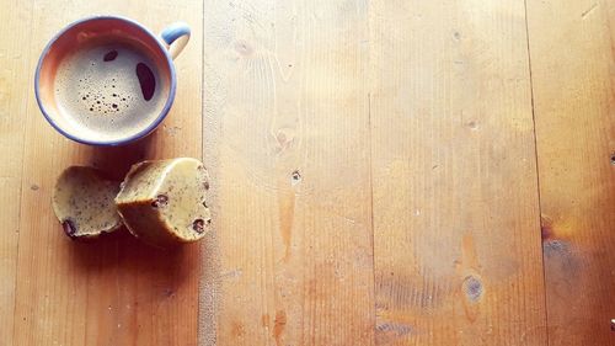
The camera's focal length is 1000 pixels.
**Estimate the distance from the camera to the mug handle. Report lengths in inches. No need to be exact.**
25 inches

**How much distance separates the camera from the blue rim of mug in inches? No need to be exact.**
25 inches

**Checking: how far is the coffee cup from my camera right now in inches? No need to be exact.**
26 inches

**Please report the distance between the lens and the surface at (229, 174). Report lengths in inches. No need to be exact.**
27 inches

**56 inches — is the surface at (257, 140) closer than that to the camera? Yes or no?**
yes

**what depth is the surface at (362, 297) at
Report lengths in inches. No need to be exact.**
26 inches

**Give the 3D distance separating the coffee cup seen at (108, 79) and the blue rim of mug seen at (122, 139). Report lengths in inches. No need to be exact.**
2 inches

